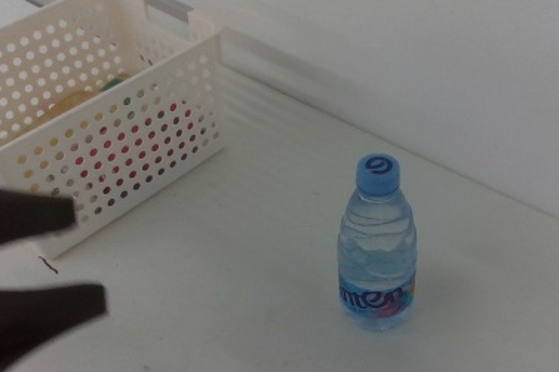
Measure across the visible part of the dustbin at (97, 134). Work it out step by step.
Physical size: about 21.0 cm
Edges: (21, 19), (141, 200)
Size in pixels = sqrt((141 - 21)^2 + (200 - 19)^2) = 217 px
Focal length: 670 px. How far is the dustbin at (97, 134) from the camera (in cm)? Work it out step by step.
Distance = focal length * physical size / size in pixels = 670 * 21.0 / 217 = 64.8 cm
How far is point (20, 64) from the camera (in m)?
0.678
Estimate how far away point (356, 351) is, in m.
0.567
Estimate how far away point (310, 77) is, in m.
0.783
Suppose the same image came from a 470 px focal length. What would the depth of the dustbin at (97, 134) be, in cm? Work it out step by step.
Distance = focal length * physical size / size in pixels = 470 * 21.0 / 217 = 45.5 cm
